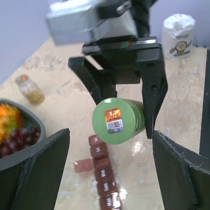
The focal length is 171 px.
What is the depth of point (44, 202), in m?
0.100
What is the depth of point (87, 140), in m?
0.445
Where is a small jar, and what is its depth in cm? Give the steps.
Position in the image: (29, 89)
Edge pixels: (19, 76), (40, 103)
Size in the image = sqrt((40 - 19)^2 + (103 - 76)^2) = 34 px
True size: about 10.0 cm
Depth = focal length * true size / size in the image = 171 * 10.0 / 34 = 50.3 cm
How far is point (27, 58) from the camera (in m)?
0.726
